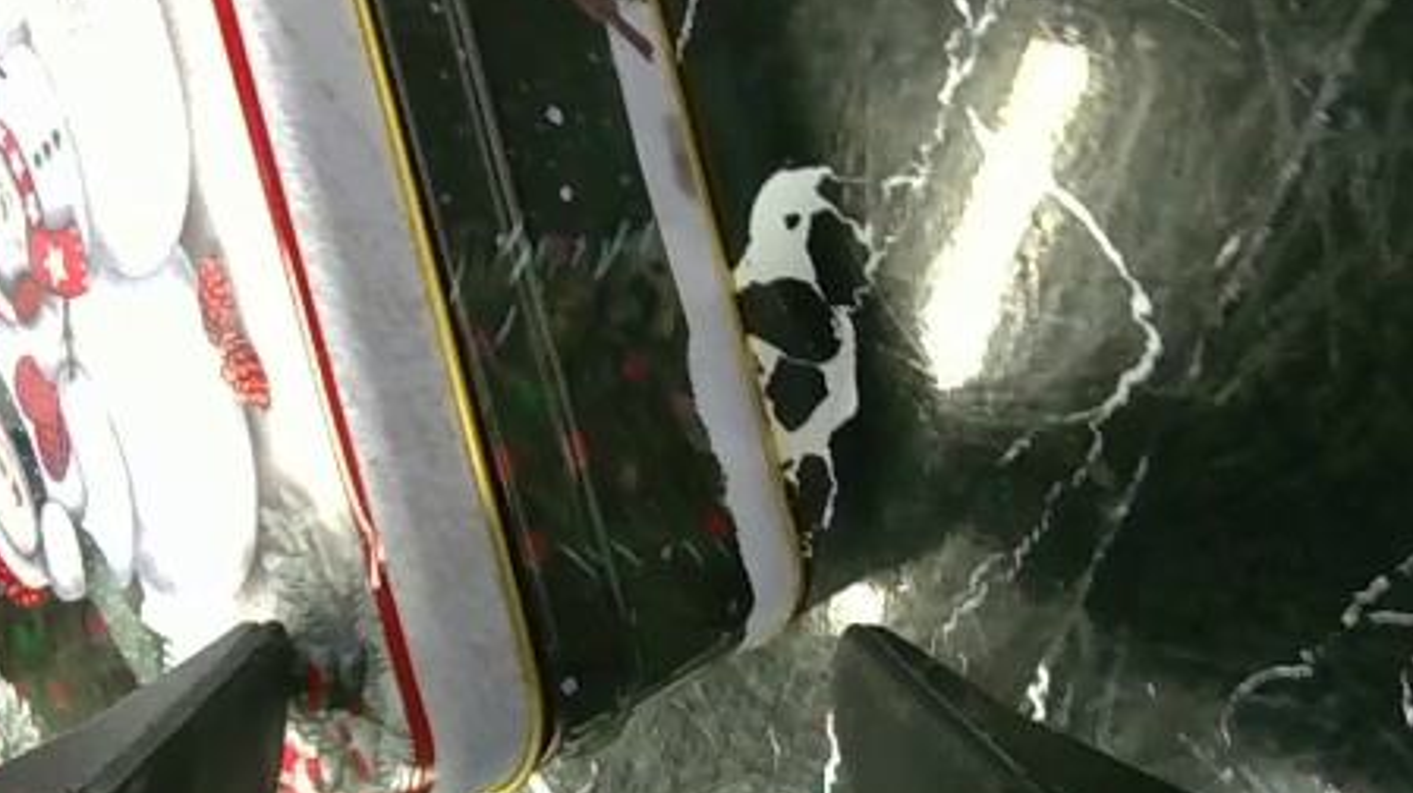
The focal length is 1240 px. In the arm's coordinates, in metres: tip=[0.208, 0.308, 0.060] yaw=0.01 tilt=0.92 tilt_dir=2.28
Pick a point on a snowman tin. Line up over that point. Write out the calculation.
Snowman tin: at (215, 341)
Going straight down, the gripper lands at: (558, 655)
Offset right in the image ~ -0.034 m
Offset up in the image ~ 0.038 m
Image right, in the arm's axes = (cos(yaw), sin(yaw)) = (cos(0.01), sin(0.01)) = (1.000, 0.010)
Image up, in the arm's axes = (-sin(yaw), cos(yaw)) = (-0.010, 1.000)
Move = offset right * image right + offset up * image up = -0.034 * (1.000, 0.010) + 0.038 * (-0.010, 1.000) = (-0.034, 0.038) m
Target = tip + move = (0.208, 0.308) + (-0.034, 0.038) = (0.174, 0.346) m
Length of the move = sqrt((-0.034)**2 + 0.038**2) = 0.051 m
Already lined up (within 0.02 m)? 0.051 >= 0.02, so no
